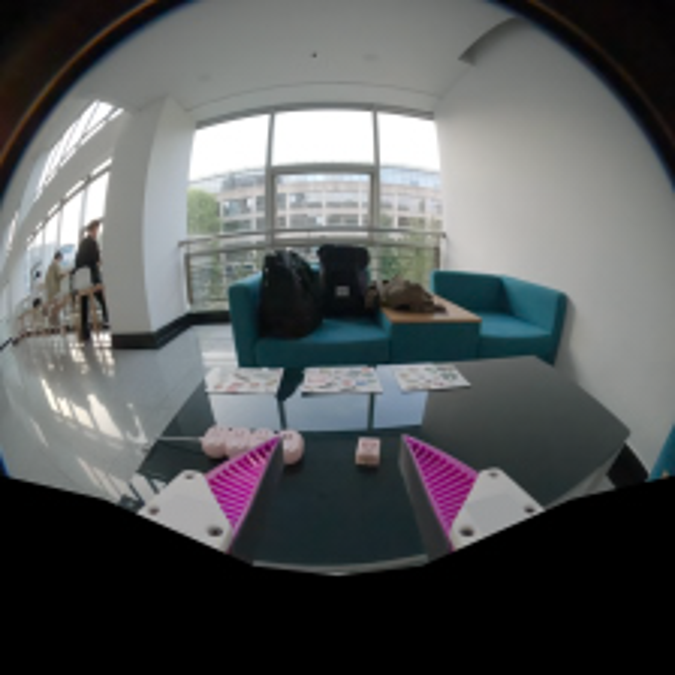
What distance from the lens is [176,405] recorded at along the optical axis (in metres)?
1.35

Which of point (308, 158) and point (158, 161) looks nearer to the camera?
point (158, 161)

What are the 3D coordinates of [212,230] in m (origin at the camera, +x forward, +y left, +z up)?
(2.912, 1.615, 1.363)

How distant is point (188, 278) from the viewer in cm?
296.7

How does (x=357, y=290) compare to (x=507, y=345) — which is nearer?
(x=507, y=345)

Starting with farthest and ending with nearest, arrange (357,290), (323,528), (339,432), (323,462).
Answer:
(357,290) → (339,432) → (323,462) → (323,528)

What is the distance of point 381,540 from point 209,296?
3408mm

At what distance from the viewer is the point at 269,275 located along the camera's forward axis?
104.8 cm

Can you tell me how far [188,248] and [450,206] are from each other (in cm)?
328.1

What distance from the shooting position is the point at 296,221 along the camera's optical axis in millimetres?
2981

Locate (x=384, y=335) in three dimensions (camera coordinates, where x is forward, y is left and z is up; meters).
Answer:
(1.183, -0.208, 0.003)

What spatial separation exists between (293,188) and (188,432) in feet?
10.28

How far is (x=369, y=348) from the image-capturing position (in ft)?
3.79

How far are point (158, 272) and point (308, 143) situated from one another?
2.39 meters

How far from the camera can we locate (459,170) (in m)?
2.22

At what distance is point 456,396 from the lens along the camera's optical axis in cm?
63.6

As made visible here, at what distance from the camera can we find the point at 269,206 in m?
2.88

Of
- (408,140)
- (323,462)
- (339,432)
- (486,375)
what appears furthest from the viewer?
(408,140)

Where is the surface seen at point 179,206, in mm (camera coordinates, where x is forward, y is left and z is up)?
(2533, 1981, 1624)

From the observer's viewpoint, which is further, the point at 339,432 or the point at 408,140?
the point at 408,140

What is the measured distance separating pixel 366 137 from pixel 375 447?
11.608 feet

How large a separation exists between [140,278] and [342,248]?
209.2 cm

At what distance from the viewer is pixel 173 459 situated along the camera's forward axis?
15.90 inches
